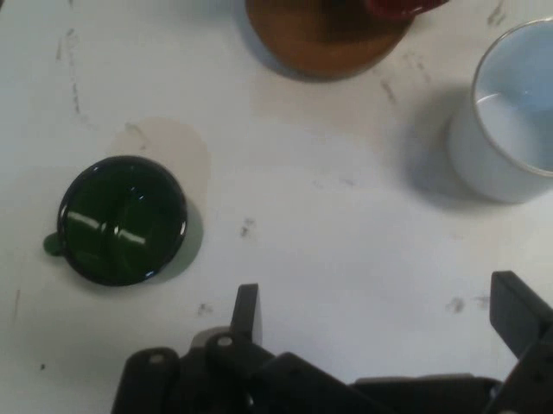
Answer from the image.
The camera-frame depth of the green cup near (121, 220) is 0.403 meters.
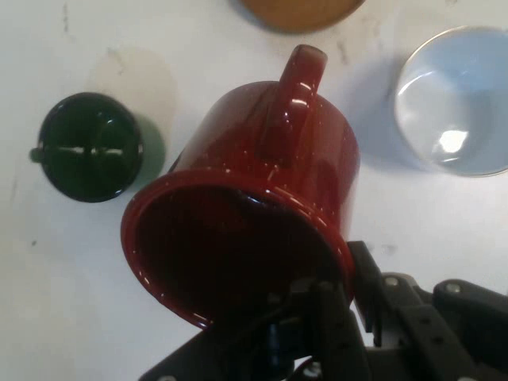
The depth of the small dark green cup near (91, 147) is 0.435 meters.
